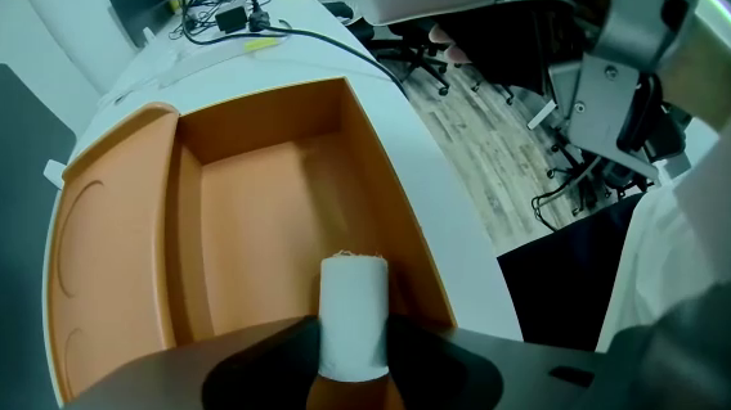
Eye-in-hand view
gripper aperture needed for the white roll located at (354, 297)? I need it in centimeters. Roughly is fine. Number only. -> 4
